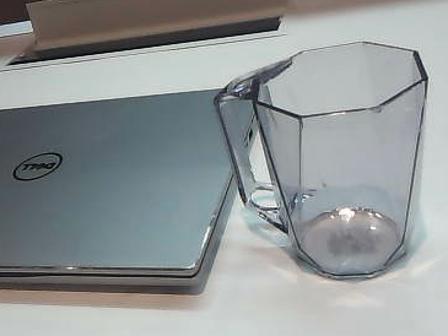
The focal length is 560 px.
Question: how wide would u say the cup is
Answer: 9.8 cm

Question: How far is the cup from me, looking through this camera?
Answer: 25.2 cm

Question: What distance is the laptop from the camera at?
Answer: 40.5 cm

